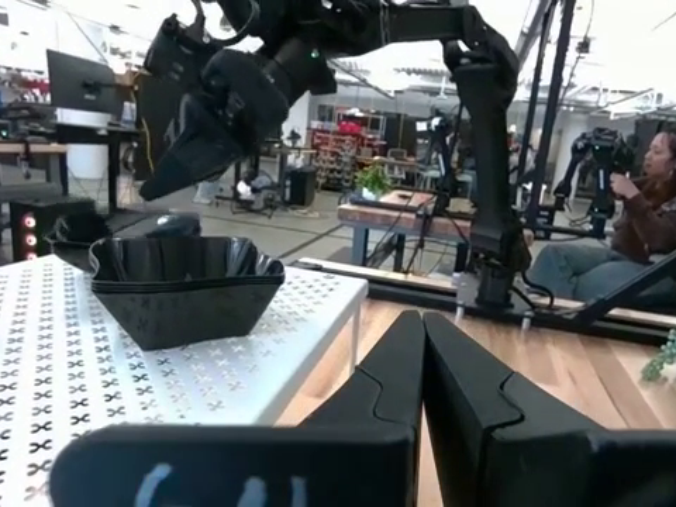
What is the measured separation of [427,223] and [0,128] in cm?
320.9

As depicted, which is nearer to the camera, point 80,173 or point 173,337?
point 173,337

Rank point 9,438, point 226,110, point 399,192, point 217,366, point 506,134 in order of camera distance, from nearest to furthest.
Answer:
point 9,438 → point 217,366 → point 226,110 → point 506,134 → point 399,192

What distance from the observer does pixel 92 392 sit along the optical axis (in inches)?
7.57

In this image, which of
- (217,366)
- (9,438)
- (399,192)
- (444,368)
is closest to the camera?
(444,368)

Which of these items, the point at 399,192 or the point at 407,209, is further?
the point at 399,192

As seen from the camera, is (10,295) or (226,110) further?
(226,110)

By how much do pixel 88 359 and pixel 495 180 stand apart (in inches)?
23.28

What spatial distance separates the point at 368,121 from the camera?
15.156 ft

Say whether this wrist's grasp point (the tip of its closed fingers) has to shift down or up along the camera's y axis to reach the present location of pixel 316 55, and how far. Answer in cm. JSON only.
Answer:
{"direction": "up", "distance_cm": 20.7}

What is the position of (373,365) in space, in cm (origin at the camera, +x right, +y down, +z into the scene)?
(0.6, 1.9, 7.5)

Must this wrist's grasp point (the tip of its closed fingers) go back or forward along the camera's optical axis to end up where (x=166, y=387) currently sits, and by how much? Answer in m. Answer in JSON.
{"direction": "forward", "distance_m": 0.092}

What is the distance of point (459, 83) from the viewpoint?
24.53 inches

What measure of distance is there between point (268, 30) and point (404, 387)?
1.361 ft

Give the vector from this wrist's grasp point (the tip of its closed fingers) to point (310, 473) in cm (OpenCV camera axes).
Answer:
(-2.4, -0.3, -7.2)

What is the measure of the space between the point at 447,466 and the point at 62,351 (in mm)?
207

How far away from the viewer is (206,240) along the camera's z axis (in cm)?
30.1

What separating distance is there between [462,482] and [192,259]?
10.04 inches

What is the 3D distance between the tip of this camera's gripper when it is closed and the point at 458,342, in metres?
0.024

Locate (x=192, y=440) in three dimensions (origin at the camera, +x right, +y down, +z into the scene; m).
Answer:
(-0.011, 0.014, 0.035)

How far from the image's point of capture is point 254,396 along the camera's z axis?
0.197 metres

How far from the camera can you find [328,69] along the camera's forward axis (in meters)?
0.457

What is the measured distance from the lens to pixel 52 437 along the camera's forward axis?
163mm

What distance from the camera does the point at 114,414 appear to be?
180mm

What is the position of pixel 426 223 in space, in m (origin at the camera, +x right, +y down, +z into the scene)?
(0.369, -0.126, 1.877)

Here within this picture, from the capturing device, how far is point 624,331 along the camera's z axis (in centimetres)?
69.9

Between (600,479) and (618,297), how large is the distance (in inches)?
32.31
